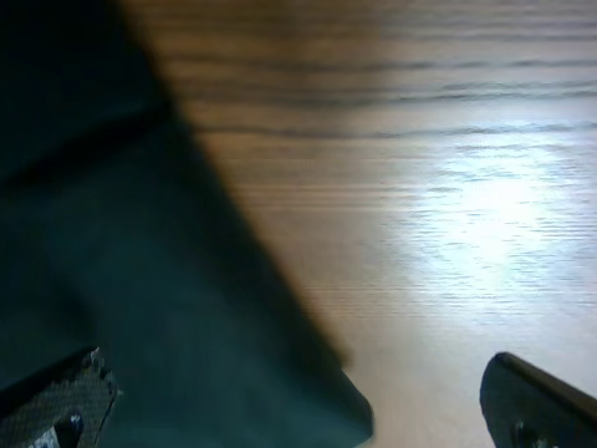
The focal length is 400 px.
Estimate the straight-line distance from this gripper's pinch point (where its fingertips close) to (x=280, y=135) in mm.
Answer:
68

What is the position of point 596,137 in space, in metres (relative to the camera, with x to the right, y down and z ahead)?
(0.090, -0.026, 0.121)

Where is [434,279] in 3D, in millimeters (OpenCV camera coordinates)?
(54, 22, 159)

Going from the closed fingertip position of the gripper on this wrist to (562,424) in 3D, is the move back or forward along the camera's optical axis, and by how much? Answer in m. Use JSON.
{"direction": "back", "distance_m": 0.026}

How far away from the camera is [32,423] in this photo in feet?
0.224

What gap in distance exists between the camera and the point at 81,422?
0.084 m

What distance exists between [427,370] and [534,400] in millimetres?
128

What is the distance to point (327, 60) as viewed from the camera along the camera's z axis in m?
0.109

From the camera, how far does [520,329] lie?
177mm

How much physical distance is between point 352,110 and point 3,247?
0.136 metres

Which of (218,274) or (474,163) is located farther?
(218,274)

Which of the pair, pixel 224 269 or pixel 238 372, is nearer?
pixel 224 269

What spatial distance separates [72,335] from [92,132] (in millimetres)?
99

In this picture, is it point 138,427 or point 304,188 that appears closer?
point 304,188

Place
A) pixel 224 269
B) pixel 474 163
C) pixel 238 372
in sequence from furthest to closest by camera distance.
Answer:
pixel 238 372 → pixel 224 269 → pixel 474 163

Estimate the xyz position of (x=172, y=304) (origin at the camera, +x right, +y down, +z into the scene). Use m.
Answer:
(-0.052, 0.033, 0.165)

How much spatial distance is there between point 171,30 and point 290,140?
0.044m

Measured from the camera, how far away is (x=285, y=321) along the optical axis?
0.570 ft

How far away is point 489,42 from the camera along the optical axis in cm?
10.6

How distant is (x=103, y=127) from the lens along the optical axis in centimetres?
12.2

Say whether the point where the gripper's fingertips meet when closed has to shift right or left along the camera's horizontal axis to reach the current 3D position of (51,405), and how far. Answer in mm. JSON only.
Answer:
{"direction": "left", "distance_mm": 45}

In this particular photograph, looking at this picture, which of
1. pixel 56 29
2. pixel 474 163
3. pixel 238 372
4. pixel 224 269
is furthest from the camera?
pixel 238 372

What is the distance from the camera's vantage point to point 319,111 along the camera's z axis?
0.389ft

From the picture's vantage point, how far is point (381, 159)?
0.419ft

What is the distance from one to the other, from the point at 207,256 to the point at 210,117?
0.055 metres

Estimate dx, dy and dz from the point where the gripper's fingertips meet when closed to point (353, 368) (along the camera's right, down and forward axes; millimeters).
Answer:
(28, 37, 103)

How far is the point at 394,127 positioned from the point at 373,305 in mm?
80
